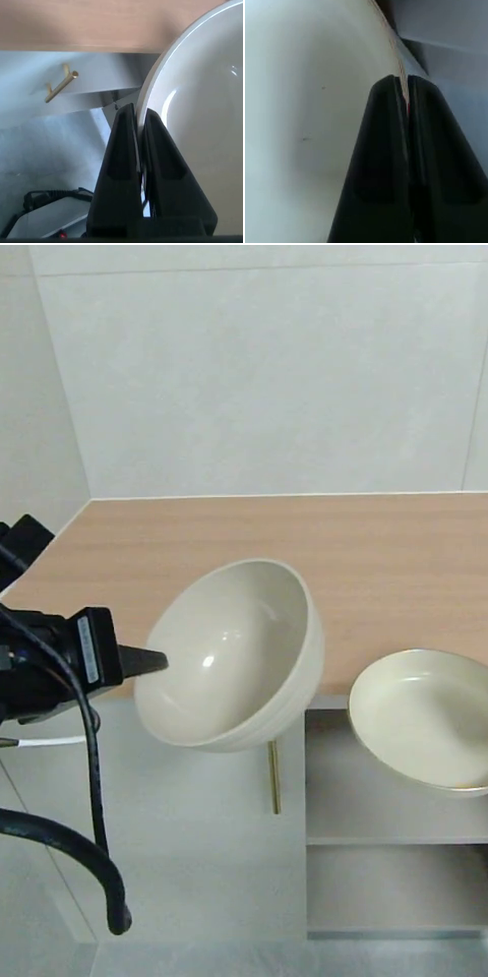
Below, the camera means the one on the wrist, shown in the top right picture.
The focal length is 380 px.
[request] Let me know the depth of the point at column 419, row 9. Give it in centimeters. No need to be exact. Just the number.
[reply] 60
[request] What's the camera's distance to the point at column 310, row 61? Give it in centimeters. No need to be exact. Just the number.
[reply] 17
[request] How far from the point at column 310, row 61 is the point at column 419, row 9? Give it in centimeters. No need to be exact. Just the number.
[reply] 47
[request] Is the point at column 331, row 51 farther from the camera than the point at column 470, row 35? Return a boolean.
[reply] false
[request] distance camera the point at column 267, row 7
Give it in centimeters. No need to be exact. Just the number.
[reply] 17
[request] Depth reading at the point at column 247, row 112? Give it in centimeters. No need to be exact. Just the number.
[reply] 18
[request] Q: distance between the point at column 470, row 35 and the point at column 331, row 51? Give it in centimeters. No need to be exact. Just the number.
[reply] 46
